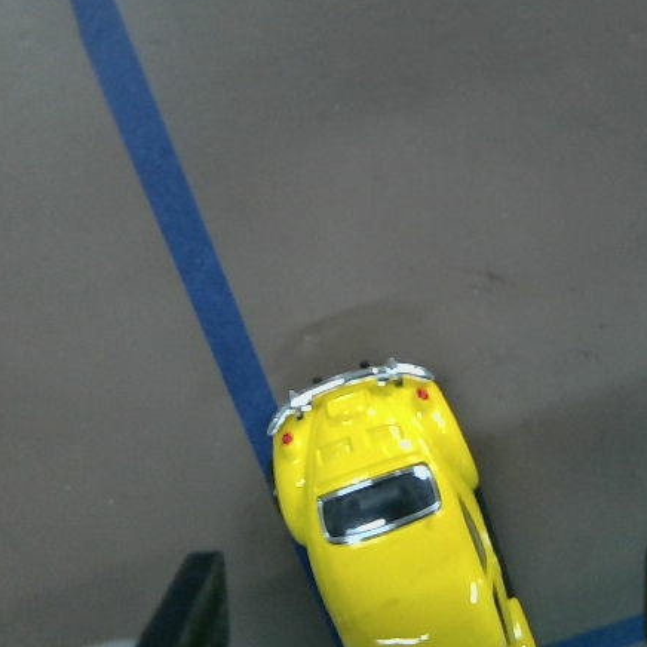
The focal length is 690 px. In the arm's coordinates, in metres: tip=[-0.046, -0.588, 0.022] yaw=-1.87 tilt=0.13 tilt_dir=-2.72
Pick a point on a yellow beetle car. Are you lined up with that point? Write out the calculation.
Yellow beetle car: pixel (392, 554)
Going straight down, the gripper lands at: (430, 563)
Error right in the picture ≈ -0.010 m
Error up in the picture ≈ 0.012 m
Picture right, in the arm's axes = (cos(yaw), sin(yaw)) = (cos(-1.87), sin(-1.87)) = (-0.295, -0.956)
Picture up, in the arm's axes = (-sin(yaw), cos(yaw)) = (0.956, -0.295)
Move = error right × picture right + error up × picture up = -0.010 × (-0.295, -0.956) + 0.012 × (0.956, -0.295) = (0.014, 0.006) m
New position = tip + move = (-0.046, -0.588) + (0.014, 0.006) = (-0.032, -0.582) m
Distance to move = √(0.014² + 0.006²) = 0.015 m
Lined up (within 0.02 m)? 0.015 < 0.02, so yes
